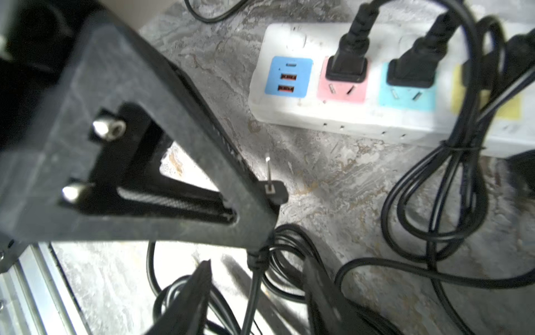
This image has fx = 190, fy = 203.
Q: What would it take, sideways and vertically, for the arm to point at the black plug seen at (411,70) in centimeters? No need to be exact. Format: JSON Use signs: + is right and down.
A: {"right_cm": 9, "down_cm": -8}
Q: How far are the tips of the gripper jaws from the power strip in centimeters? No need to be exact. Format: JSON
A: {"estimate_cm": 13}
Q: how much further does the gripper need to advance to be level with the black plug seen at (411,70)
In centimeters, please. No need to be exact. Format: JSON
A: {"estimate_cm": 7}
